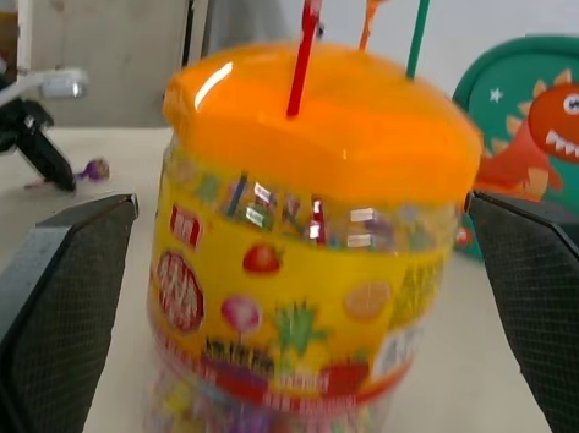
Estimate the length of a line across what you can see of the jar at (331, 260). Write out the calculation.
True span: about 12.2 cm
Endpoints: (154, 245), (444, 271)
Apparent span = sqrt((444 - 154)^2 + (271 - 245)^2) = 291 px
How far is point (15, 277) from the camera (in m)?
0.065
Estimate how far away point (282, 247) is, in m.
0.167
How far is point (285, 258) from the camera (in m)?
0.167
